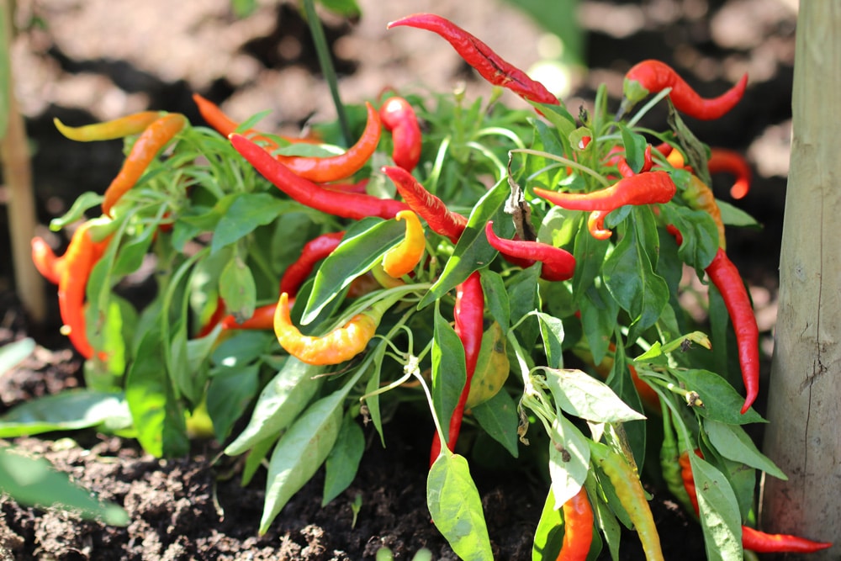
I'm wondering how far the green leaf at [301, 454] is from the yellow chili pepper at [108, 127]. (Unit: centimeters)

Around 20.0 centimeters.

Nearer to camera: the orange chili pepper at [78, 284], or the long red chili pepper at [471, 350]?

The long red chili pepper.

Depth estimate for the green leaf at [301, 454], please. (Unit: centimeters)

Around 57.4 centimeters.

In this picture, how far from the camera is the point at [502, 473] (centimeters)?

Around 64.1 centimeters.

